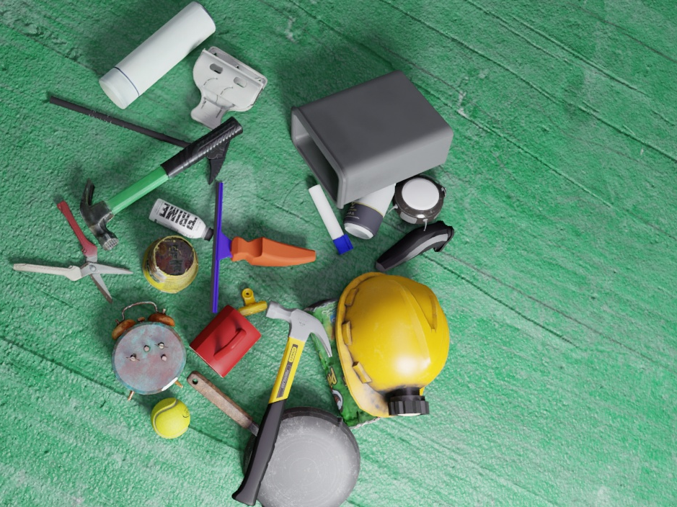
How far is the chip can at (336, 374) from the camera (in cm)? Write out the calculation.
Edge pixels: (317, 302), (361, 425)
Real size across the view ≈ 23.0 cm
Apparent size = √((361 − 317)² + (425 − 302)²) = 131 px
Focal length ≈ 660 px
Distance from the camera = focal length × real size / apparent size = 660 × 23.0 / 131 = 115.9 cm
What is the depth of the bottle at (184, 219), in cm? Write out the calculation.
Edge pixels: (152, 207), (212, 236)
Real size across the view ≈ 11.7 cm
Apparent size = √((212 − 152)² + (236 − 207)²) = 67 px
Distance from the camera = focal length × real size / apparent size = 660 × 11.7 / 67 = 115.3 cm
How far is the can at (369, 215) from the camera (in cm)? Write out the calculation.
Edge pixels: (392, 184), (364, 239)
Real size across the view ≈ 11.2 cm
Apparent size = √((392 − 364)² + (239 − 184)²) = 62 px
Distance from the camera = focal length × real size / apparent size = 660 × 11.2 / 62 = 119.2 cm
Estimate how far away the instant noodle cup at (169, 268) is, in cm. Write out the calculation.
Edge pixels: (171, 235), (171, 293)
Real size across the view ≈ 9.9 cm
Apparent size = 293 − 235 = 58 px
Distance from the camera = focal length × real size / apparent size = 660 × 9.9 / 58 = 112.7 cm
